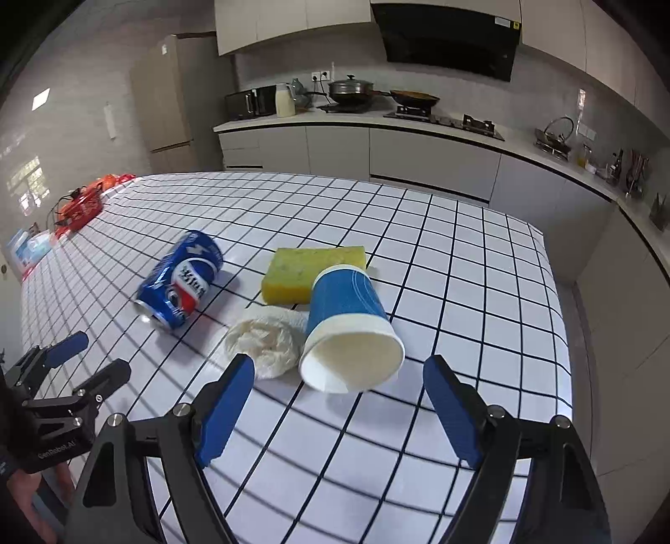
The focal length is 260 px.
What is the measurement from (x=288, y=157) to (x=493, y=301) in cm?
173.0

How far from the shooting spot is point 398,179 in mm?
1420

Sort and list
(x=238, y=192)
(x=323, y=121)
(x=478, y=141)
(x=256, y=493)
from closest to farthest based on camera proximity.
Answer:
1. (x=256, y=493)
2. (x=238, y=192)
3. (x=478, y=141)
4. (x=323, y=121)

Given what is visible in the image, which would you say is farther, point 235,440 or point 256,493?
point 235,440

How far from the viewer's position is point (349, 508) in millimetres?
122

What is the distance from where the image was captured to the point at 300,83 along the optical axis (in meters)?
1.550

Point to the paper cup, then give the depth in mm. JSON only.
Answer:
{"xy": [350, 331], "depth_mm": 142}

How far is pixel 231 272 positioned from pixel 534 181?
1.535 metres

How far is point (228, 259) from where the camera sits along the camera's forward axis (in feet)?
0.996

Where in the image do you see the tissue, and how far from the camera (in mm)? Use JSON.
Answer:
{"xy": [266, 341], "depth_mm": 180}

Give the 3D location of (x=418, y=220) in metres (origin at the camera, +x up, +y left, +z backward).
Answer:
(0.096, -0.115, -0.343)

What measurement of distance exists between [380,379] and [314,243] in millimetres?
194

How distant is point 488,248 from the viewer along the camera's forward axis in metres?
0.297

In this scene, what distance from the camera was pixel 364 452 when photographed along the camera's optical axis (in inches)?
5.94

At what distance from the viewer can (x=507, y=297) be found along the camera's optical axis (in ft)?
0.782

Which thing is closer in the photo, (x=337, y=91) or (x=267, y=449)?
(x=267, y=449)

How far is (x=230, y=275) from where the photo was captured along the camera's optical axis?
28.2cm

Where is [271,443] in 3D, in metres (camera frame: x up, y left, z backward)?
(-0.112, 0.047, -0.157)

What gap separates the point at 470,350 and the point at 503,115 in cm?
190.4
